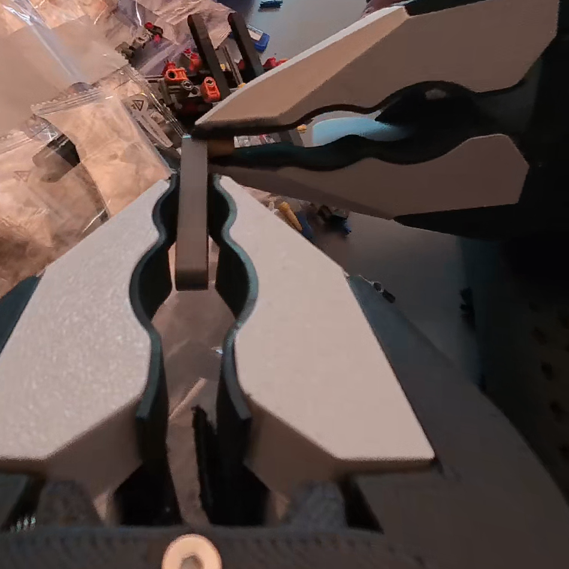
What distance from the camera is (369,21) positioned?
0.132 meters

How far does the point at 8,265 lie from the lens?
7.56 inches

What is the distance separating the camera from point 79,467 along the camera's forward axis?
0.064 meters

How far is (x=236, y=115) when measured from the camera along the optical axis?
0.445 feet

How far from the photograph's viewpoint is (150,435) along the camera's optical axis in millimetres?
73

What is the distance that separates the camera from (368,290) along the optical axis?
0.318ft

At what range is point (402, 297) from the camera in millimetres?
315

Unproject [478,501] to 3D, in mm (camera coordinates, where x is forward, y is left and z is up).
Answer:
(67, -22, -25)

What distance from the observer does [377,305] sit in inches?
3.69

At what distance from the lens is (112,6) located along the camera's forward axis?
32.2 cm
